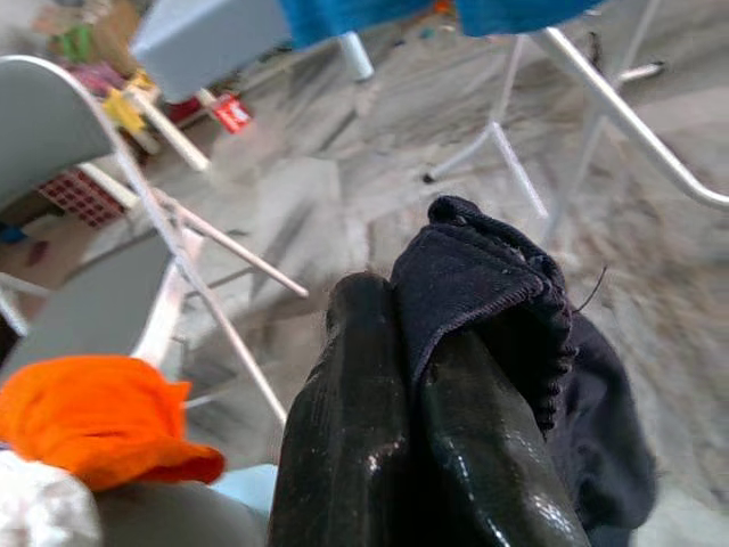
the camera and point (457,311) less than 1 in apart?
Nope.
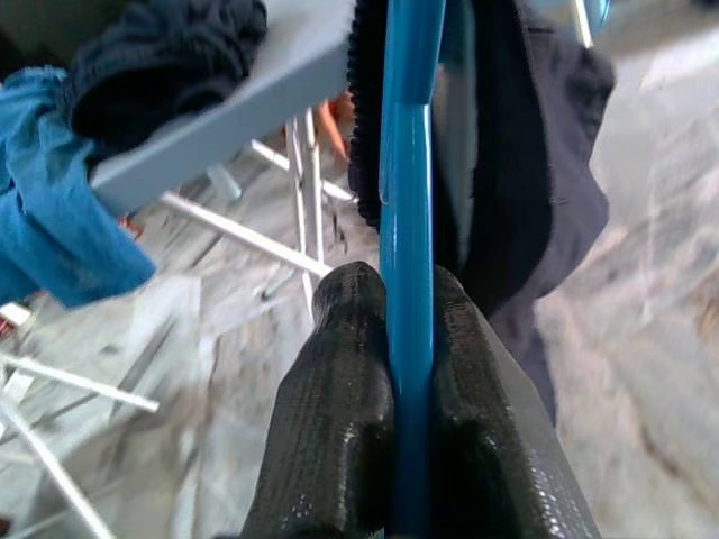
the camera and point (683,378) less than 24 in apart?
Nope.
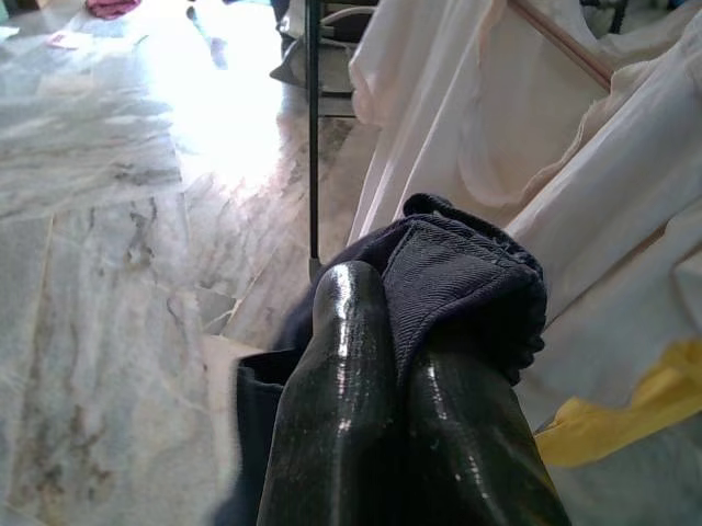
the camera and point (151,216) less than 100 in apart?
Yep.
